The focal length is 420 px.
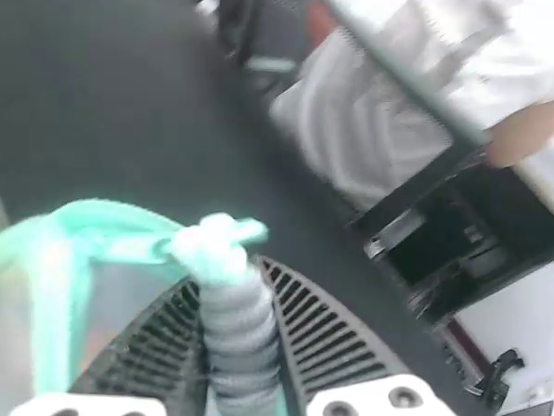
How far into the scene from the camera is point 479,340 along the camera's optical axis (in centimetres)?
166.6

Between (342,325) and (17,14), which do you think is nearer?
(342,325)

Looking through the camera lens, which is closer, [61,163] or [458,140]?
[61,163]

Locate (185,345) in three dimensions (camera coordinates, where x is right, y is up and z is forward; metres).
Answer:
(-0.022, -0.033, 0.100)

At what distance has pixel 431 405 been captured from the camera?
2.95 inches

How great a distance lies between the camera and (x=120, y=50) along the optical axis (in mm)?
474

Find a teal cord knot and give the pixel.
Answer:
(215, 242)

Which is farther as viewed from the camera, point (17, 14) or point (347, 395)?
point (17, 14)

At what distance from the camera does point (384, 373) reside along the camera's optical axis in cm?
9.0

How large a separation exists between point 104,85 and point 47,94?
59 mm

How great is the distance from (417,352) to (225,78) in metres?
0.418

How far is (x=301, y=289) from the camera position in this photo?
11.7cm

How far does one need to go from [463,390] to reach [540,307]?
4.175ft

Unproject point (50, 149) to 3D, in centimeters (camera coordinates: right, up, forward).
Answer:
(-19.0, 4.9, 36.0)

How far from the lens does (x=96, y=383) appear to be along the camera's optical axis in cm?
8.5

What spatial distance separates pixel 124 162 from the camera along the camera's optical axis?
15.55 inches

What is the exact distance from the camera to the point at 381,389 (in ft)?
0.251
